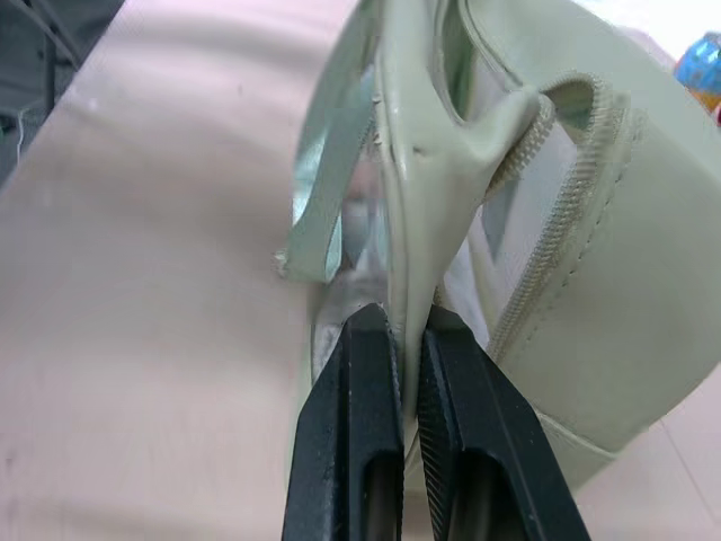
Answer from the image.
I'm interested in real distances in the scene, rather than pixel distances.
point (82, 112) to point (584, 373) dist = 14.2 in
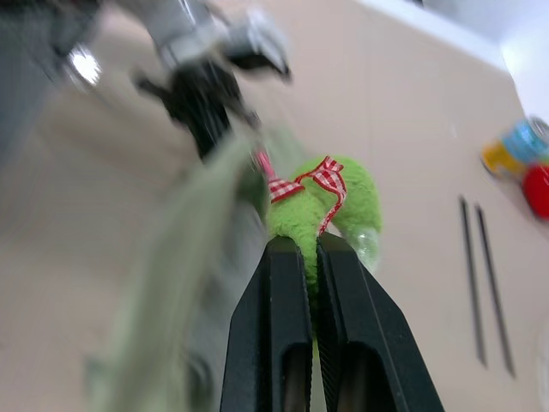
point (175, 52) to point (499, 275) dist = 19.2 in
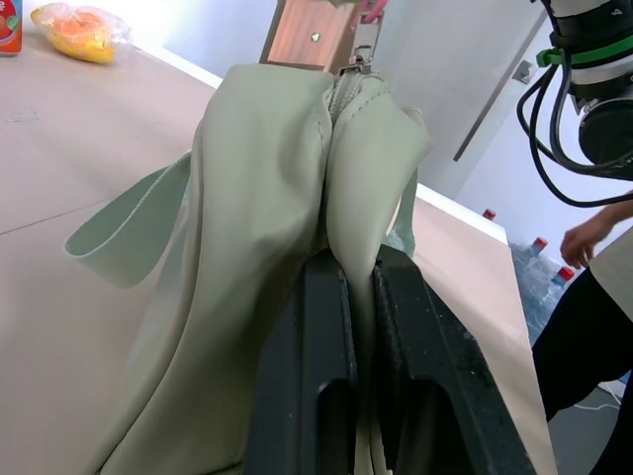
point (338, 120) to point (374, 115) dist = 0.4 in
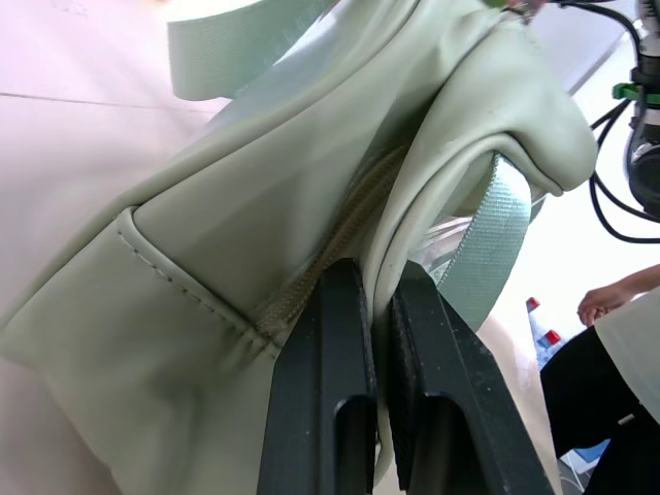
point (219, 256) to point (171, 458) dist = 1.9 in
